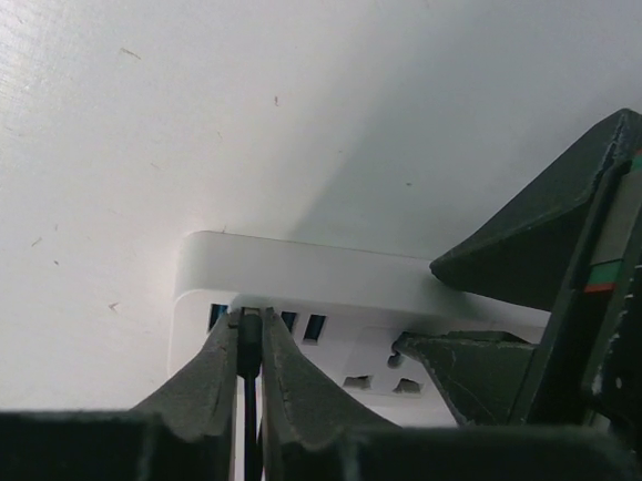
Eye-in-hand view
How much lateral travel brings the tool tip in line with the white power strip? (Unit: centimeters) Right: 4.1 centimetres.
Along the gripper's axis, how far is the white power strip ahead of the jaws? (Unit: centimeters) Roughly 0.9 centimetres.
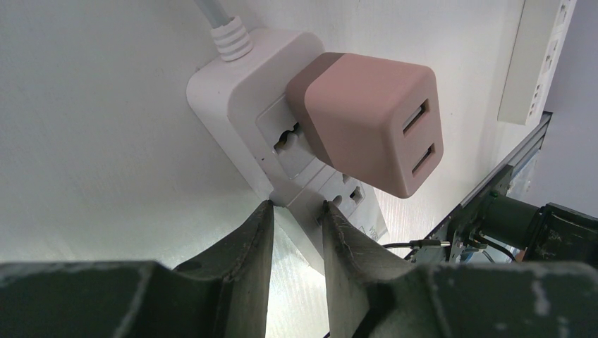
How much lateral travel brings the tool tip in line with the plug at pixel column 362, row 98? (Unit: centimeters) Right: 1.9 centimetres.
